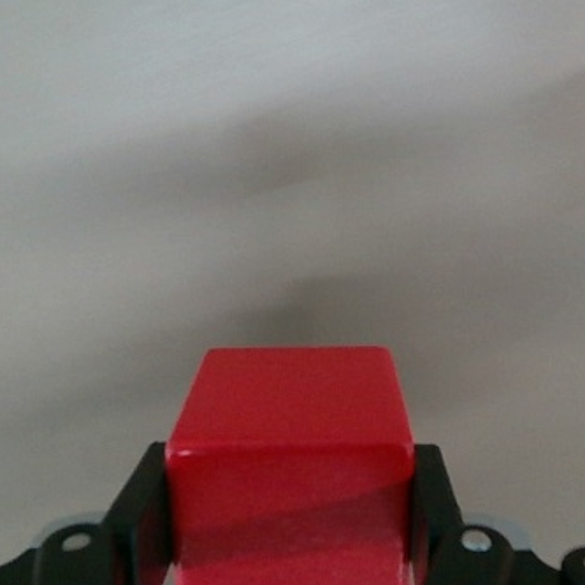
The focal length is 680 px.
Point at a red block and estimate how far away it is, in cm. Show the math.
Location: (288, 450)
Endpoints: (171, 491), (410, 491)
Span in pixels = 410 - 171 = 239 px
Physical span ≈ 4.9 cm
Depth = focal length · physical span / span in pixels = 680 · 4.9 / 239 = 13.9 cm
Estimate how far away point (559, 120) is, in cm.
26.8
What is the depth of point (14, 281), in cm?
26.7
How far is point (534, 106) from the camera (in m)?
0.266
